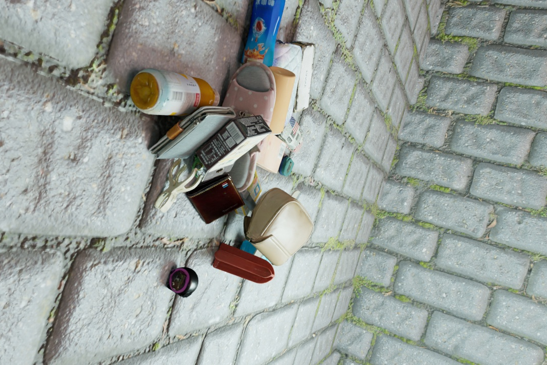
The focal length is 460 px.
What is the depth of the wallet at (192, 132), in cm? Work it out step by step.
Edge pixels: (159, 159), (220, 106)
True size ≈ 13.6 cm
Size in pixels = √((220 - 159)² + (159 - 106)²) = 81 px
Depth = focal length · true size / size in pixels = 460 · 13.6 / 81 = 77.2 cm
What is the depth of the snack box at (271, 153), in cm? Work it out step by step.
Edge pixels: (276, 135), (264, 170)
True size ≈ 9.1 cm
Size in pixels = √((276 - 264)² + (170 - 135)²) = 37 px
Depth = focal length · true size / size in pixels = 460 · 9.1 / 37 = 113.1 cm
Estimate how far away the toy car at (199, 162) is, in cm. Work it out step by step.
Edge pixels: (204, 141), (206, 179)
True size ≈ 7.4 cm
Size in pixels = √((206 - 204)² + (179 - 141)²) = 38 px
Depth = focal length · true size / size in pixels = 460 · 7.4 / 38 = 89.6 cm
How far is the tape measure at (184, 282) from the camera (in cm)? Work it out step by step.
Edge pixels: (167, 283), (198, 283)
True size ≈ 6.3 cm
Size in pixels = 198 - 167 = 31 px
Depth = focal length · true size / size in pixels = 460 · 6.3 / 31 = 93.5 cm
